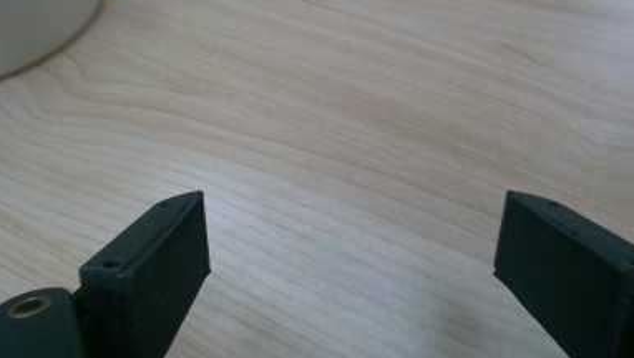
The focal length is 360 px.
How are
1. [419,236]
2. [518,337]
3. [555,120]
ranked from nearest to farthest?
[518,337], [419,236], [555,120]

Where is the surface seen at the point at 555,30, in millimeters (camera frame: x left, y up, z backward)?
(-123, 77, -184)

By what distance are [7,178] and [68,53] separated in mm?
83

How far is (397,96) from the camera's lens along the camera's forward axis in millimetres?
169

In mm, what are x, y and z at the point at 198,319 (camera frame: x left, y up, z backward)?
(41, -48, -124)

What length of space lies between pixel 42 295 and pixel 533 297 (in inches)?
3.88

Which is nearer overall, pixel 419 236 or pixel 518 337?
pixel 518 337

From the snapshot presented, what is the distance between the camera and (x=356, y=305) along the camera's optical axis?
0.399ft

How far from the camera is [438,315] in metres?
0.12

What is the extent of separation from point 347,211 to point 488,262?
53 millimetres

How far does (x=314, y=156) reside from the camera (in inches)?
6.09

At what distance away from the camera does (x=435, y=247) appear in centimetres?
13.0

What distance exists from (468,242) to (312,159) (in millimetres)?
69

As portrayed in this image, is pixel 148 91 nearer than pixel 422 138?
No

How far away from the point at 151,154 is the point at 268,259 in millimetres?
75

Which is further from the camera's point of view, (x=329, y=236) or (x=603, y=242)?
(x=329, y=236)

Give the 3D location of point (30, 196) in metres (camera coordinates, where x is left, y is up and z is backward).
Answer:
(0.124, -0.008, -0.156)

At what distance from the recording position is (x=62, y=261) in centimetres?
13.9

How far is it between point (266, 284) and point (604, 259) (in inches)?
3.85

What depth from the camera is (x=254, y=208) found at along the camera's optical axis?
0.14 m

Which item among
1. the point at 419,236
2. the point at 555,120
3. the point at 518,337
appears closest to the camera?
the point at 518,337

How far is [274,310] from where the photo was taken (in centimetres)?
12.3

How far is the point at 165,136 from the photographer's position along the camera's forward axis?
16.7cm
